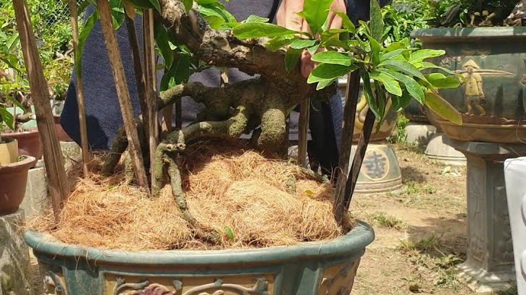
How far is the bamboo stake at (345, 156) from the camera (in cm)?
122.3
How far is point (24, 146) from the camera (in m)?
5.051
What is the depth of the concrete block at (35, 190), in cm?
504.3
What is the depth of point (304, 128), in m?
1.365
